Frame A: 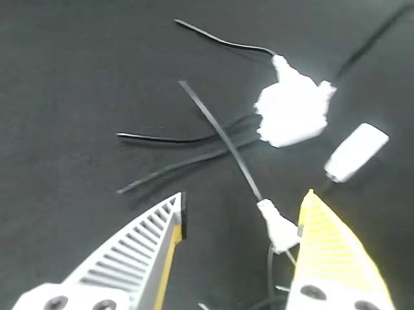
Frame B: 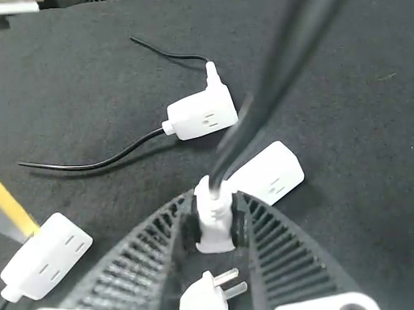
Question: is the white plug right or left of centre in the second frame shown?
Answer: Left

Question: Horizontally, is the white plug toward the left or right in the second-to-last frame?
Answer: Right

